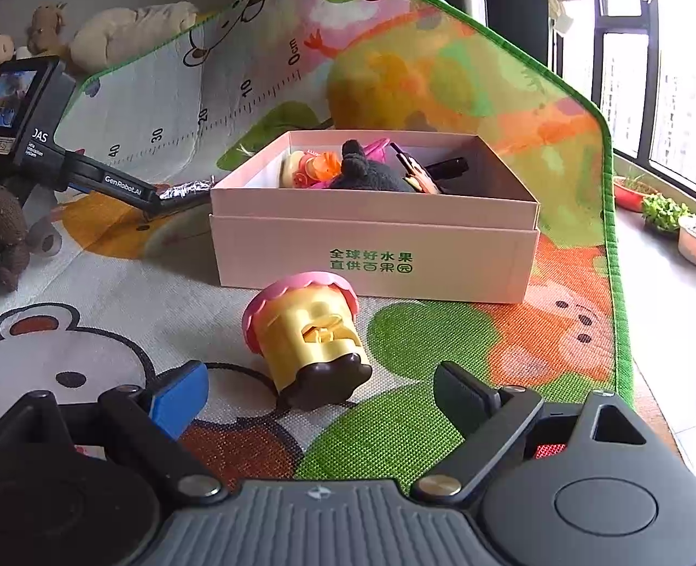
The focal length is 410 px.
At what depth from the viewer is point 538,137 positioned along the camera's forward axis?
407 millimetres

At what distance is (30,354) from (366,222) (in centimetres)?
22.4

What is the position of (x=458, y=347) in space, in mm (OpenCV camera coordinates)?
(61, 35, 215)

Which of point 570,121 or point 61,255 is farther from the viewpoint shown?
point 570,121

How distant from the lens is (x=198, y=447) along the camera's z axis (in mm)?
156

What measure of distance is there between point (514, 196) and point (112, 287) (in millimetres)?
293

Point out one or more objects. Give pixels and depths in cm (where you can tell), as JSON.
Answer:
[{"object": "pink box", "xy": [368, 250], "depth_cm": 23.7}, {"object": "foil stick", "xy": [187, 189]}]

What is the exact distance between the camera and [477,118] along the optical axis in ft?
1.413

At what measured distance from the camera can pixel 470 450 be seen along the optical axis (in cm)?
6.9

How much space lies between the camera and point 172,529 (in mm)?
45

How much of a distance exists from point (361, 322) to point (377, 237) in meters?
0.050

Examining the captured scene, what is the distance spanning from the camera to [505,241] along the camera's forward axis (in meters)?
0.224

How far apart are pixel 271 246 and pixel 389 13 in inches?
16.19

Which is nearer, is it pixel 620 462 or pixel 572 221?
pixel 620 462

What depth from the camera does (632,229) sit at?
174.4 centimetres

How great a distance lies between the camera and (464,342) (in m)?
0.219

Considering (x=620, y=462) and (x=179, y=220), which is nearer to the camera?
(x=620, y=462)

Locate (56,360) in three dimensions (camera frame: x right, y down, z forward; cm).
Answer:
(-17.1, 4.8, 19.3)
